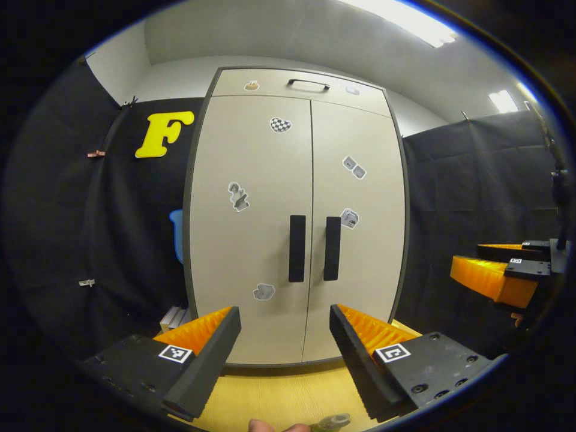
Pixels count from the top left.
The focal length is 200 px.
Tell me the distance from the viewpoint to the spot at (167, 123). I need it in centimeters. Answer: ~75.7 cm
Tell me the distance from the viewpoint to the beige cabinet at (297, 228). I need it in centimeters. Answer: ~35.4 cm
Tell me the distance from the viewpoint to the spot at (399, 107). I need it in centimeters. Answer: ~122.9 cm
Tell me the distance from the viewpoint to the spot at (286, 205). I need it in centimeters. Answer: ~38.6 cm
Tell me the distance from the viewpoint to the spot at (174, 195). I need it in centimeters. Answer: ~77.8 cm
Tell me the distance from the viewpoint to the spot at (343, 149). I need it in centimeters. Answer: ~40.9 cm
